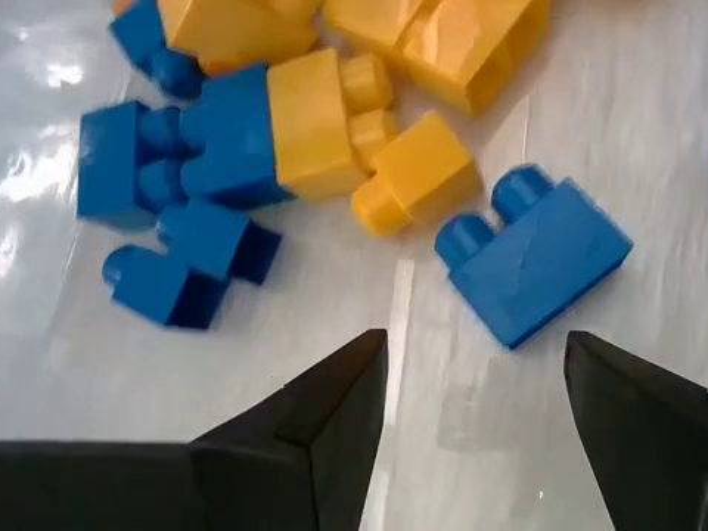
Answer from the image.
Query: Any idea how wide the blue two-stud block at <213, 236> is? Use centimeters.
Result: Looks like 3.1 cm.
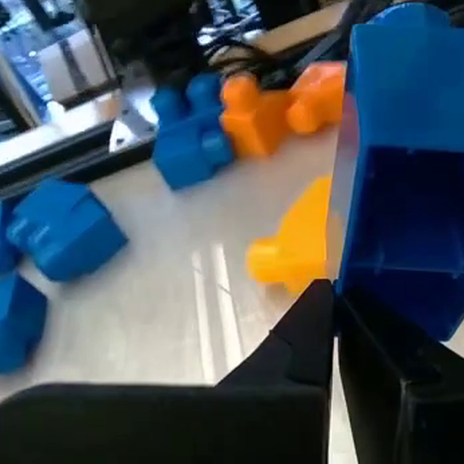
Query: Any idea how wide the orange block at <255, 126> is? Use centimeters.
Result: Looks like 4.8 cm.
